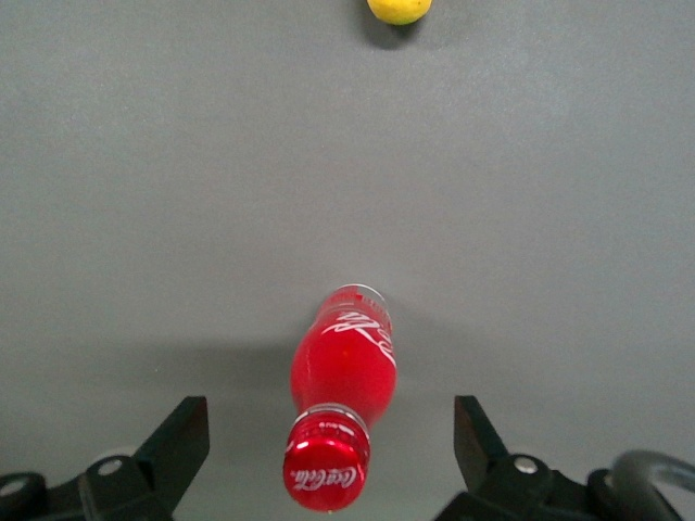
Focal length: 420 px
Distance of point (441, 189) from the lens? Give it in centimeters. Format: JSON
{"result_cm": 30.2}
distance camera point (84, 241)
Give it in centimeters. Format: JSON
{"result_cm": 31.2}
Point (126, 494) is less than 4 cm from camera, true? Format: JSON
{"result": false}
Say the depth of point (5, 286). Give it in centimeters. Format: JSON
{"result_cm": 31.8}
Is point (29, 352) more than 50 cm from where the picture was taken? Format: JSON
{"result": false}
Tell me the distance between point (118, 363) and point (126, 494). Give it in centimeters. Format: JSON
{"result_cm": 26.9}
